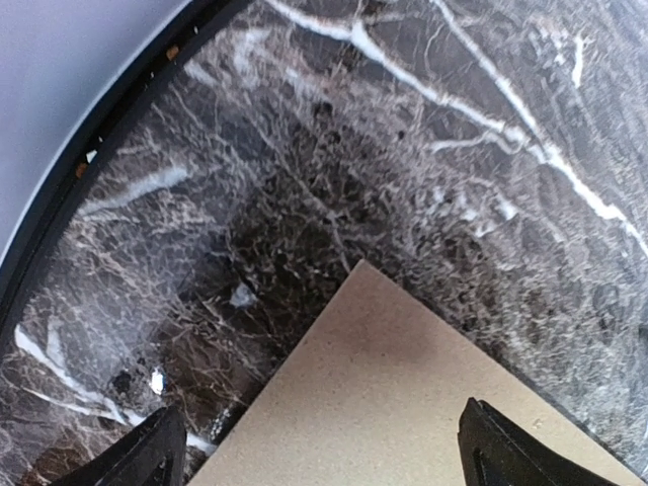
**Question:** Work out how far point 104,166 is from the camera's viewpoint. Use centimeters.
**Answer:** Approximately 10 cm.

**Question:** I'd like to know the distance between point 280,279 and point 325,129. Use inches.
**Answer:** Approximately 2 in.

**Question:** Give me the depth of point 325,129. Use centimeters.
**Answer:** Approximately 11 cm.

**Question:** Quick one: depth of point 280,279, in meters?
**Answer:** Approximately 0.11 m.

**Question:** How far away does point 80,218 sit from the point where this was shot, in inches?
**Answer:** Approximately 4 in.

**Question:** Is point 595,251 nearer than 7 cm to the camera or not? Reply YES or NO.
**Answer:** NO.

